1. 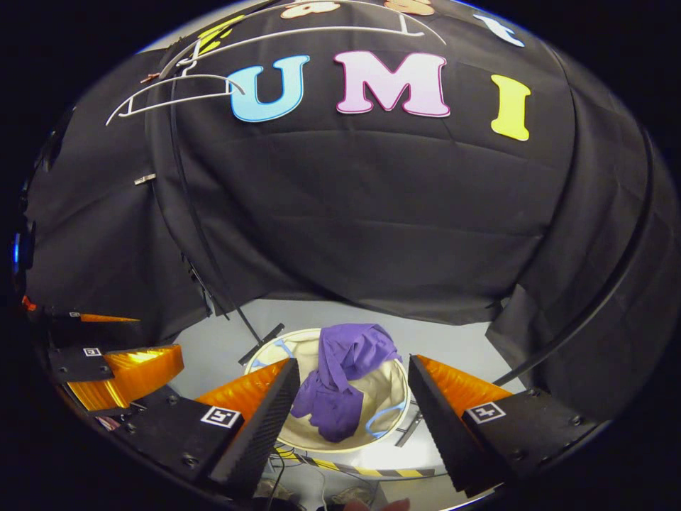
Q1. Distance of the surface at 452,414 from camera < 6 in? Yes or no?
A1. yes

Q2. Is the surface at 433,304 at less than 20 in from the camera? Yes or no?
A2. no

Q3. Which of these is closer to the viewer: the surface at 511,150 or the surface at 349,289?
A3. surface at 511,150

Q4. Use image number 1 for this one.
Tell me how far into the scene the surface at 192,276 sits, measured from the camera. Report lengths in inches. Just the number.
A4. 42.7

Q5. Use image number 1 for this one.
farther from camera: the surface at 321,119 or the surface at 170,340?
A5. surface at 170,340

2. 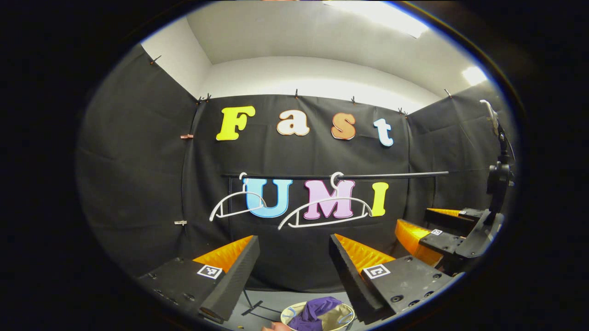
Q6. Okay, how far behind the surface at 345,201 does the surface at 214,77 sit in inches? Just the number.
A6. 16.3

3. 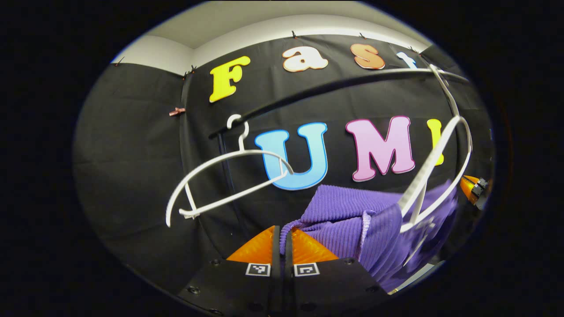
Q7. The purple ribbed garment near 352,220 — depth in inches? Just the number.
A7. 4.8

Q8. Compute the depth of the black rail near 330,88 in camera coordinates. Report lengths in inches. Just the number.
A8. 5.7

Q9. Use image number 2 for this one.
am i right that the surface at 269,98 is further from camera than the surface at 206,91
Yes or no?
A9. no

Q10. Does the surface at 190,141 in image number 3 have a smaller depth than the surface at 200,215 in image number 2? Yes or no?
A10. yes

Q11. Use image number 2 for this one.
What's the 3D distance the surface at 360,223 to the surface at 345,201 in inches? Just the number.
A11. 9.4

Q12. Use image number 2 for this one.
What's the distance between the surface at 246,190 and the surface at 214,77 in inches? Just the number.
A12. 67.6

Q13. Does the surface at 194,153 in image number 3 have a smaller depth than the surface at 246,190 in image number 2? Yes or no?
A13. yes

